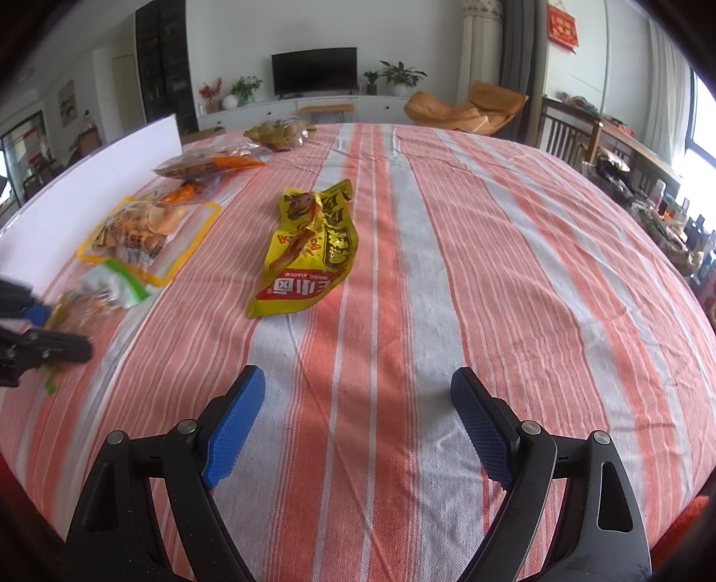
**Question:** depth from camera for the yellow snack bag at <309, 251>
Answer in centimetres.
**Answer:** Its depth is about 16.3 cm.

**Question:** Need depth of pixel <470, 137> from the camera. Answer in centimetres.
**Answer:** Looks like 47.4 cm.

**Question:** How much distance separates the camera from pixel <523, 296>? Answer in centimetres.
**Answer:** It's roughly 15.4 cm from the lens.

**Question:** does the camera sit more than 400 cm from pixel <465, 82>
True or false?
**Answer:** false

